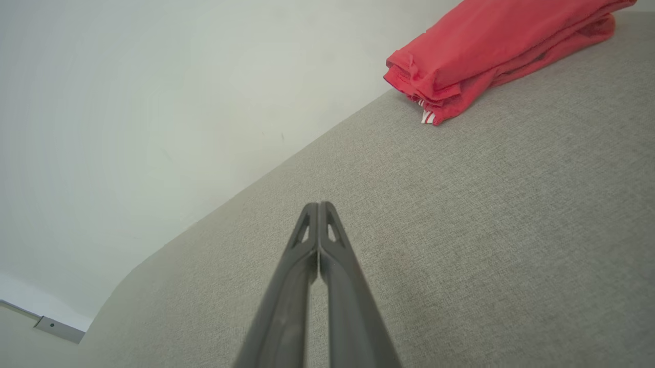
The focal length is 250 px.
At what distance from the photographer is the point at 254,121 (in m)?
0.61

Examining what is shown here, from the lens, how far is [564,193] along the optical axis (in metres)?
0.15

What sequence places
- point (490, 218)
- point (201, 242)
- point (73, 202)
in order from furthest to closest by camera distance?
point (73, 202)
point (201, 242)
point (490, 218)

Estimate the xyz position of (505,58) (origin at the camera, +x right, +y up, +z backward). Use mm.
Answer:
(166, 135, -229)

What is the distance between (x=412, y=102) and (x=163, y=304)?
0.41m

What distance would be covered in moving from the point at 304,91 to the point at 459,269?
0.53 m

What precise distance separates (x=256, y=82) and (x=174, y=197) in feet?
1.30

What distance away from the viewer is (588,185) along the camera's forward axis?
0.15 m

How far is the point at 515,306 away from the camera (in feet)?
0.43

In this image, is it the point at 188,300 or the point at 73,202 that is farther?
the point at 73,202

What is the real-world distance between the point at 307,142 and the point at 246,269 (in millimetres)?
440

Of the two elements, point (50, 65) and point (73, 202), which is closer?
point (50, 65)

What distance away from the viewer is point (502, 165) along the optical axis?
7.45 inches

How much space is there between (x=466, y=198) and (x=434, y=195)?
24 millimetres

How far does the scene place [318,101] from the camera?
592mm

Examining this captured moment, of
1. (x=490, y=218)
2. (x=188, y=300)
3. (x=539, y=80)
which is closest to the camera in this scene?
(x=490, y=218)

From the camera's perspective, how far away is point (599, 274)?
11.9 cm

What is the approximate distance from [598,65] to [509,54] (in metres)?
0.07

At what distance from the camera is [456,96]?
249 mm

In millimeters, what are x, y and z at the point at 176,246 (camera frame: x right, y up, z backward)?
(-274, -78, -456)

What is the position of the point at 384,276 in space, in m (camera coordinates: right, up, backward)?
(0.041, -0.053, -0.182)

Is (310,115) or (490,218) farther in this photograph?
(310,115)

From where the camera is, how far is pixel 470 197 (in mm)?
186
